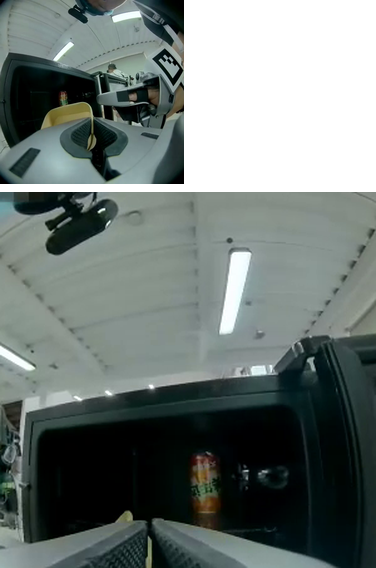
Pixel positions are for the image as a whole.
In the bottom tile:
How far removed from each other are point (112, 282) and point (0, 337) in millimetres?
2214

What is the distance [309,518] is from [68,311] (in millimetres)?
3105

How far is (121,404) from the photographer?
0.721ft

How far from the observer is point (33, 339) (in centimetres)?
260.1

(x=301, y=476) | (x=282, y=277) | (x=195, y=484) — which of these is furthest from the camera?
(x=282, y=277)

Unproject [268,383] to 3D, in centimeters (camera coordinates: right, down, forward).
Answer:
(9.0, 0.1, 21.1)

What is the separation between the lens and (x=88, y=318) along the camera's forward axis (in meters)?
2.611

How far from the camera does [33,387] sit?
145.99 inches

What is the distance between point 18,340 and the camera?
250.6cm

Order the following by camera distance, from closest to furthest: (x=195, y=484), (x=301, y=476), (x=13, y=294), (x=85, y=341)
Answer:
(x=301, y=476)
(x=195, y=484)
(x=13, y=294)
(x=85, y=341)

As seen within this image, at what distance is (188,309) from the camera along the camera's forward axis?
9.502 feet

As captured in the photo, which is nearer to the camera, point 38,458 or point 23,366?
point 38,458

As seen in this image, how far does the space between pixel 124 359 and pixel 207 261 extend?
7.970ft

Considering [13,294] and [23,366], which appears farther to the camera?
[23,366]

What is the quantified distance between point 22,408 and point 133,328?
3.735m

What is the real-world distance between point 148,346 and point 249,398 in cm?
351.1

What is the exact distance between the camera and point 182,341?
11.822 feet

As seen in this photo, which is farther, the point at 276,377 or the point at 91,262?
the point at 91,262

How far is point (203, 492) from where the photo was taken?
12.52 inches

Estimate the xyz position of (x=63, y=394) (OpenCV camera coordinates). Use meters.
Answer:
(-2.935, 0.239, 3.874)

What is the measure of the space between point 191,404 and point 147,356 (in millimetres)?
3761

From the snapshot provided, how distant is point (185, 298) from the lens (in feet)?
8.815

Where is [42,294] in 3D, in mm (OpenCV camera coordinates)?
(-1810, -1233, 1991)
